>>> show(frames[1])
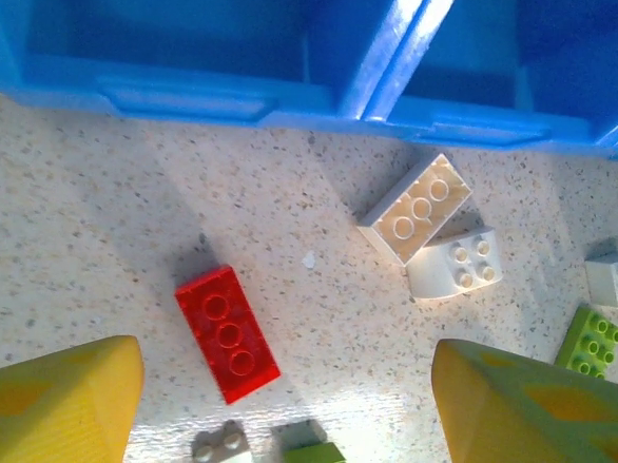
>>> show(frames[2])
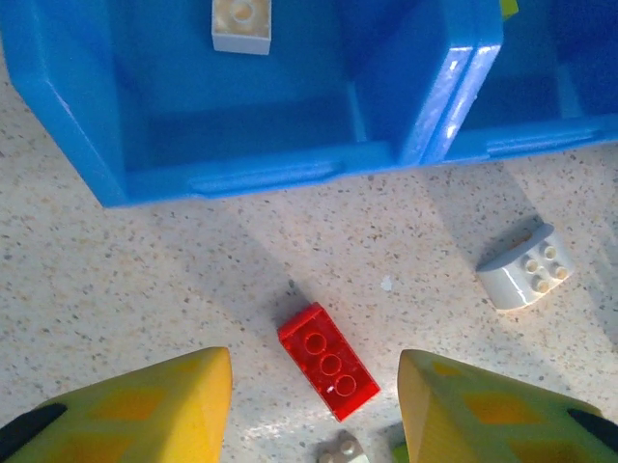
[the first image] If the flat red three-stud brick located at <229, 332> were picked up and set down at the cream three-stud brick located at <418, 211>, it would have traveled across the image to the right.
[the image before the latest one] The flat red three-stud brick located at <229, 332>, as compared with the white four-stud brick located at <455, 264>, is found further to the left in the image.
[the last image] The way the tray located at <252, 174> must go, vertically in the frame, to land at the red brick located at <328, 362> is down.
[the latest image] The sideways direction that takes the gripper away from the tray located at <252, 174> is right.
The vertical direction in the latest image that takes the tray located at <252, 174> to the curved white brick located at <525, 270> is down.
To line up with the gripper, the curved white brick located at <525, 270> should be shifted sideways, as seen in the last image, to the left.
